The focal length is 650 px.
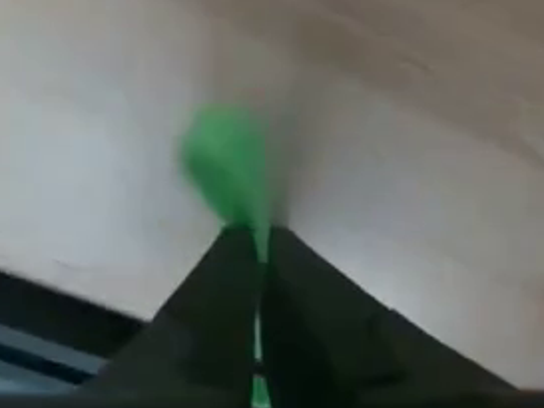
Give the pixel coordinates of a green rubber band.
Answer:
(226, 160)

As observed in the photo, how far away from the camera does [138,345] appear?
63mm

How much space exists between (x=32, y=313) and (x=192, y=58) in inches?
2.61

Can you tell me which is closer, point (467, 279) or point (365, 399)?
point (365, 399)

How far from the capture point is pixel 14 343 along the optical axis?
128 millimetres

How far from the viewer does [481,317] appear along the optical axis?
4.93 inches

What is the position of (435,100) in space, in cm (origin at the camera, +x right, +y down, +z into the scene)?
(2.3, -1.5, 9.3)

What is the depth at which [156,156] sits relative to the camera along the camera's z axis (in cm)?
10.1

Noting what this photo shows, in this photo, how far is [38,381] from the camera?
0.442ft

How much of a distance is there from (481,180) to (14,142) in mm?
73

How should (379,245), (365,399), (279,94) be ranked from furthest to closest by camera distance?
1. (379,245)
2. (279,94)
3. (365,399)

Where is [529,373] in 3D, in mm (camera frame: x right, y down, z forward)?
(49, 32, 136)

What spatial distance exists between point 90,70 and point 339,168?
41mm

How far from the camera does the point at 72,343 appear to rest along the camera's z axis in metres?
0.127

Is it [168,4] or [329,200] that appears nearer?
[168,4]

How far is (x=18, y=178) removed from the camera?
0.343 feet

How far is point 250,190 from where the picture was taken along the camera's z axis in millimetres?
105

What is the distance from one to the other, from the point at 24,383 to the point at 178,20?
0.090 meters
